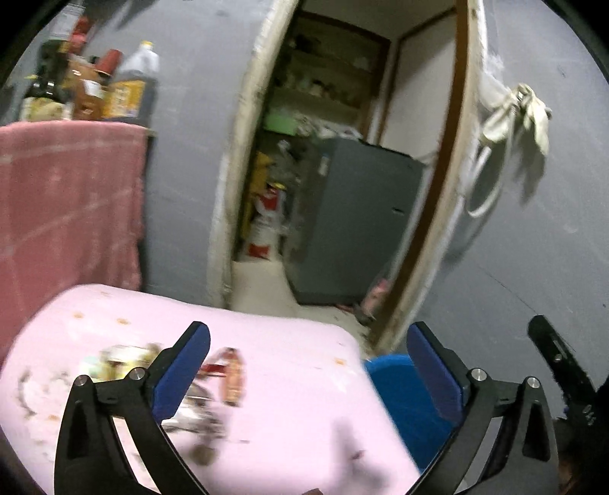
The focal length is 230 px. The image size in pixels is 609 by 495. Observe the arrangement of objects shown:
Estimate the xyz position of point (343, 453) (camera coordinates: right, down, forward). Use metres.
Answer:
(0.033, 0.174, 0.150)

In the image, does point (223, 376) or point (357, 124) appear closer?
point (223, 376)

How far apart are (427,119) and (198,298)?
1419mm

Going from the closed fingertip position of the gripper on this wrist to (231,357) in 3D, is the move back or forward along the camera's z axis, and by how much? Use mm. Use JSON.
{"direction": "forward", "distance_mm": 75}

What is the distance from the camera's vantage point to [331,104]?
5.245 feet

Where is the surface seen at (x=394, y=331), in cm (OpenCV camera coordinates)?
(37.8, 31.7, 90.9)

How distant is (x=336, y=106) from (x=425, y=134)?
88.6cm

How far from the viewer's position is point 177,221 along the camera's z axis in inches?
22.26

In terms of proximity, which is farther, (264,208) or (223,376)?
(264,208)

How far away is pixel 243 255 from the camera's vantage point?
1.579m

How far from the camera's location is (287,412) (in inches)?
7.38

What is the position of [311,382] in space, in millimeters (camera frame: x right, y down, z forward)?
(6, 136, 227)

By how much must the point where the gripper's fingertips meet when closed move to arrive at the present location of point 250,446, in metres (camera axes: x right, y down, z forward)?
(-0.047, 0.127, 0.015)

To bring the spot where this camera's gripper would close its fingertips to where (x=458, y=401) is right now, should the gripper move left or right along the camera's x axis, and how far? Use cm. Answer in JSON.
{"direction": "right", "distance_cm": 5.1}

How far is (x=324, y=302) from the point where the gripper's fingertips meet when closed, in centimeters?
113.8

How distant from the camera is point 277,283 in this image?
1.380m

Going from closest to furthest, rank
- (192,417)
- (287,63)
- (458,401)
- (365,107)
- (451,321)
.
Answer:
(458,401), (192,417), (451,321), (287,63), (365,107)

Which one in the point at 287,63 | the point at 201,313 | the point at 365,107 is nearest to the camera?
the point at 201,313

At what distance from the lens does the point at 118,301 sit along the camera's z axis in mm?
236

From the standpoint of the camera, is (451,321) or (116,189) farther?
(451,321)

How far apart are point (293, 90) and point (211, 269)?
1.595 metres

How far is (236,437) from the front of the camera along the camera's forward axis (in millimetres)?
151

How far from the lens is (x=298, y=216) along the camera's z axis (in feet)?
4.317

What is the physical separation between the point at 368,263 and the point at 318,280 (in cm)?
27.3

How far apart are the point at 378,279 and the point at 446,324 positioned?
48.3 cm

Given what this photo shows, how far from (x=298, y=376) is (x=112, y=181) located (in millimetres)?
465

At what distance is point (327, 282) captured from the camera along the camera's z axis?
3.894 ft
